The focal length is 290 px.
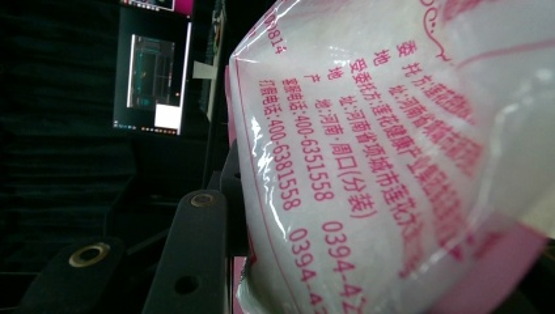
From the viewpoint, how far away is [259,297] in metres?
0.07

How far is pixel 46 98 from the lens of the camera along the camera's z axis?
2.08 meters

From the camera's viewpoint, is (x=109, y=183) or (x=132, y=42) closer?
(x=132, y=42)

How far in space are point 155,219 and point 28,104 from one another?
139.6 centimetres

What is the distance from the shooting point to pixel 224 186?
0.09m

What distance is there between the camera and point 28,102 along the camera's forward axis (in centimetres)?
206.6

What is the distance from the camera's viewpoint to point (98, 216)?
2.29 meters

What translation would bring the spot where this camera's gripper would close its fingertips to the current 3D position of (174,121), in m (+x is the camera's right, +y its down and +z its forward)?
(-0.705, -0.243, 1.826)

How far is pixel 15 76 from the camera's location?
6.633 ft

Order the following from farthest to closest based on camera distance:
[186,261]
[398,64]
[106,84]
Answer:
[106,84] → [398,64] → [186,261]

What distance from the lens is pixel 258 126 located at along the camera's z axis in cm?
8.7

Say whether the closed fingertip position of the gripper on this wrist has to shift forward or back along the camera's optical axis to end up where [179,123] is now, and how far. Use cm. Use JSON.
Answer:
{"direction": "forward", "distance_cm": 183.6}

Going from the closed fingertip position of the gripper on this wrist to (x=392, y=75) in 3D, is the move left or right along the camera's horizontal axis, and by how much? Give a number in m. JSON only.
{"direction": "right", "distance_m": 0.031}

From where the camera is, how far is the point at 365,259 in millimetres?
60

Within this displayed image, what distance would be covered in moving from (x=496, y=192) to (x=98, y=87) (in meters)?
2.52

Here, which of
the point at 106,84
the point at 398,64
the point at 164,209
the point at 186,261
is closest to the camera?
the point at 186,261

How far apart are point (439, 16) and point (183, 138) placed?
2.01 m

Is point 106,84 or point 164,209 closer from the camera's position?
point 164,209

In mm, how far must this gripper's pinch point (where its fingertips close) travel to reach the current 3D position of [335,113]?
27

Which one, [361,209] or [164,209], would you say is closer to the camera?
[361,209]

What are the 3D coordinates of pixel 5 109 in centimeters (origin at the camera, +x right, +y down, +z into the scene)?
(-197.7, -35.1, 205.4)

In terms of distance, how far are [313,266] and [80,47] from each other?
2.57m

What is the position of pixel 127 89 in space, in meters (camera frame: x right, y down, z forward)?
(-0.987, -0.446, 1.860)

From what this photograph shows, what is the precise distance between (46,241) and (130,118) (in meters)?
1.33

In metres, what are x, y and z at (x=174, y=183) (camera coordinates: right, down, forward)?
(-0.762, 0.196, 2.104)

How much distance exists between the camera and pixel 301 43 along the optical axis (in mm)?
100

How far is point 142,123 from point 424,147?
6.831ft
